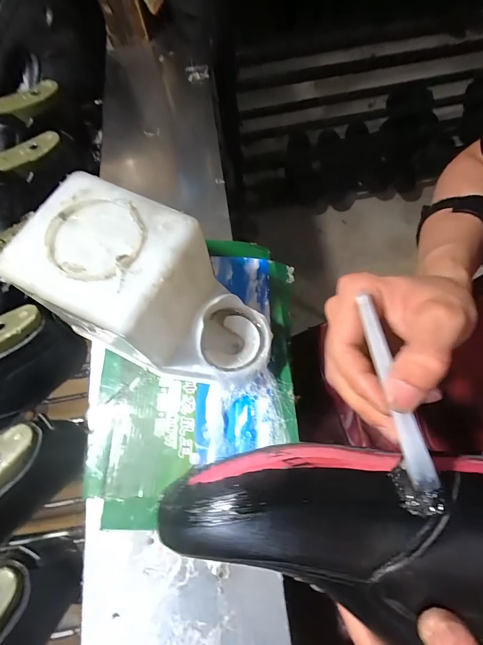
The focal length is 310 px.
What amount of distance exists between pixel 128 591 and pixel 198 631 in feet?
0.276

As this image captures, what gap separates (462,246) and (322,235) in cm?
126.0

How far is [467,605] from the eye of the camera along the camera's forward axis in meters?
0.187

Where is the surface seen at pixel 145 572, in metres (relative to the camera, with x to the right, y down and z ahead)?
(-0.103, 0.269, 0.340)

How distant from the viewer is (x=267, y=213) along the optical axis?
1.379 m

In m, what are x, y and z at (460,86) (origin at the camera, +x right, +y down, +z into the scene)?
(0.918, -0.987, 1.265)

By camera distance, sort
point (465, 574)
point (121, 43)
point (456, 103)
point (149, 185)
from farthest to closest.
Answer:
point (456, 103) → point (149, 185) → point (121, 43) → point (465, 574)

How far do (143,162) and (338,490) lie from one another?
1.015 metres

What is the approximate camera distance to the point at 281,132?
1153 mm

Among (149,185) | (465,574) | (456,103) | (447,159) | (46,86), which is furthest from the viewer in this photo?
(447,159)

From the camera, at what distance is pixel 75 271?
277 mm

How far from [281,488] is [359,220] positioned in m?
1.485

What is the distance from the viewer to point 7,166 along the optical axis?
1.534ft

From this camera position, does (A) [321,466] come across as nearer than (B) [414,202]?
Yes

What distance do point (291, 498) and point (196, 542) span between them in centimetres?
6.6

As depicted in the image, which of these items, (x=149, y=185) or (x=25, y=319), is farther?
(x=149, y=185)

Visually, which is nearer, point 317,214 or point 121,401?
point 121,401

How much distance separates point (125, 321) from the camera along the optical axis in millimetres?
262

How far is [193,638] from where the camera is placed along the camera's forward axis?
1.053ft

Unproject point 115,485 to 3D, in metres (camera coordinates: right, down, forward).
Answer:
(-0.144, 0.186, 0.362)

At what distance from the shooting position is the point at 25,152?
0.478 metres

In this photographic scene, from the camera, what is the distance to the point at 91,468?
1.220ft

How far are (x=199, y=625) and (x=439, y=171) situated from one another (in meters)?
1.802
